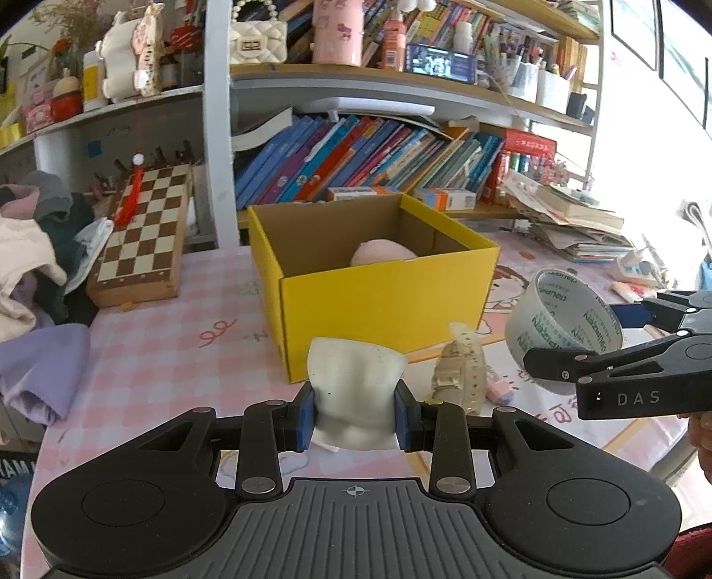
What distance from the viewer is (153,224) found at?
439 mm

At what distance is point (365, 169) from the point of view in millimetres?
663

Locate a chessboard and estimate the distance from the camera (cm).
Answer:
[142,235], 42.5 cm

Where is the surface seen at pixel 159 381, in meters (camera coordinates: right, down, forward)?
(-0.211, 0.078, 0.303)

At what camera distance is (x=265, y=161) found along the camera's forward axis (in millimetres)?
597

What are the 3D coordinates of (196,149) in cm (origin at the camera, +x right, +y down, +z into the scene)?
(-36.5, -35.5, 62.6)

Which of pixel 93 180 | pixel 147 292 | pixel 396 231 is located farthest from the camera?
pixel 93 180

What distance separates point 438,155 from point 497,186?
162mm

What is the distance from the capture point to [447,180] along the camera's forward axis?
28.78 inches

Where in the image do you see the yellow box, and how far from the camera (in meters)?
[382, 298], 0.304 meters

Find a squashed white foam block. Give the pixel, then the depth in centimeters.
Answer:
(356, 387), 13.5 centimeters

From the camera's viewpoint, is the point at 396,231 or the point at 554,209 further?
the point at 554,209

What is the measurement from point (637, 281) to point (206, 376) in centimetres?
83.8

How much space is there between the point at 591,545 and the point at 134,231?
0.576m

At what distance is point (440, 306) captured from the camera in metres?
0.345

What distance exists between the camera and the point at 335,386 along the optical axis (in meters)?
0.135

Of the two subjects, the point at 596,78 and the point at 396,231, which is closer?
the point at 396,231

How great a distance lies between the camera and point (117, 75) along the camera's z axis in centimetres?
30.5

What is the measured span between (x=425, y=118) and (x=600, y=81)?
0.556 metres

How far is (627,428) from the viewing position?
264mm
